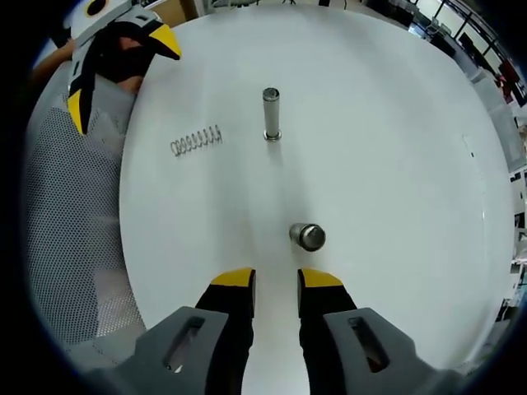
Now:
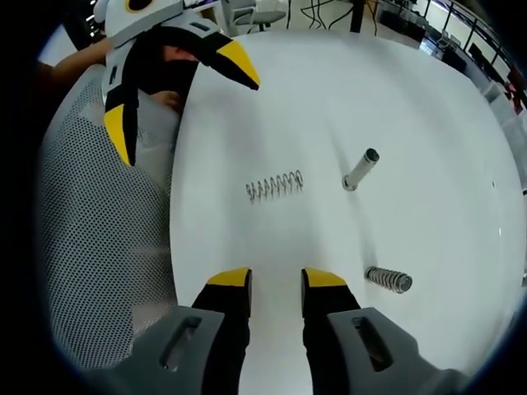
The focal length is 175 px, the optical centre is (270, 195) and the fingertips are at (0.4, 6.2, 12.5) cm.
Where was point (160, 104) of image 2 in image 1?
[122, 87]
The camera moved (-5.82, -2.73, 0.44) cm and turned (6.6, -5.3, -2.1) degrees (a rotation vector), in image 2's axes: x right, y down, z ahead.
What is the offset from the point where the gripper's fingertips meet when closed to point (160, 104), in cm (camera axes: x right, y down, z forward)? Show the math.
In image 1: (122, 87)
Lens distortion: too large to triangulate
Estimated depth ≈ 19.6 cm
Right of the camera ≈ -16.2 cm
Down from the camera ≈ -13.5 cm
Offset = (right, down, depth) − fingertips = (-16.2, -13.5, 19.6) − (0.4, 6.2, 12.5) = (-16.6, -19.7, 7.1) cm
Between the fingers? no
